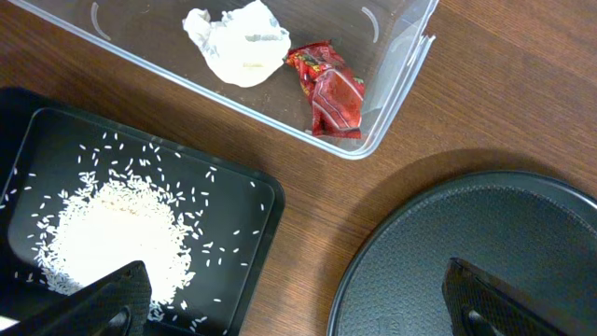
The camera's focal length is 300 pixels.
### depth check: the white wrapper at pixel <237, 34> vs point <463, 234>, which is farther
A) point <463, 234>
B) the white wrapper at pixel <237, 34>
A)

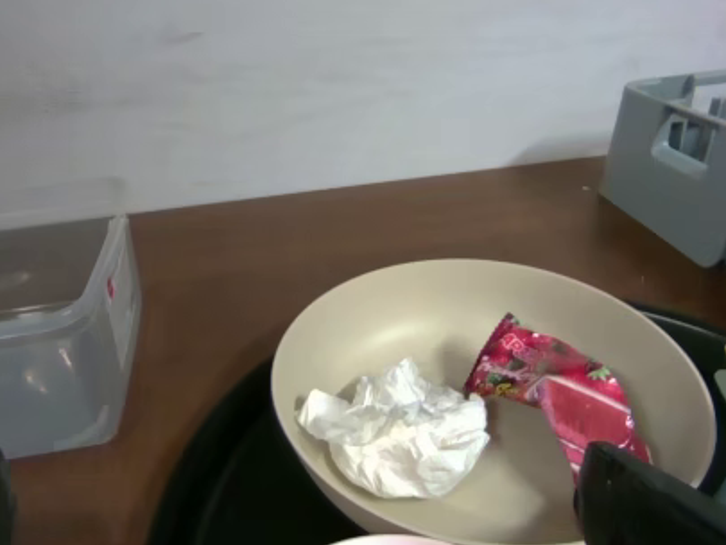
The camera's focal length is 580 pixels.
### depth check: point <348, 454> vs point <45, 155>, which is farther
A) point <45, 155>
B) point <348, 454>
A)

